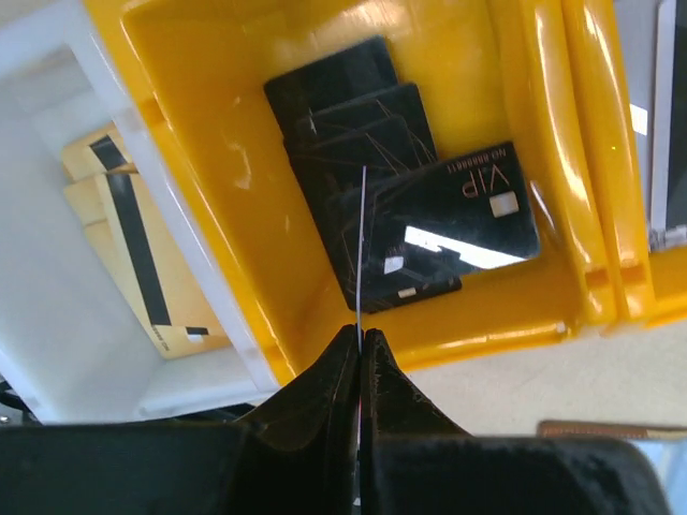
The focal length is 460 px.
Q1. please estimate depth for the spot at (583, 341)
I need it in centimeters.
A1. Approx. 22.9 centimeters

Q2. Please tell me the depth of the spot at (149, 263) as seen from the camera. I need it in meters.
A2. Approx. 0.250 meters

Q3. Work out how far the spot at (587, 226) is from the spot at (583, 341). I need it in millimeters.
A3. Approx. 127 millimeters

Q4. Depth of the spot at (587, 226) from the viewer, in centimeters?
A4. Approx. 12.7 centimeters

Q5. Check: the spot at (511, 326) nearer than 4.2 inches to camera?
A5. No

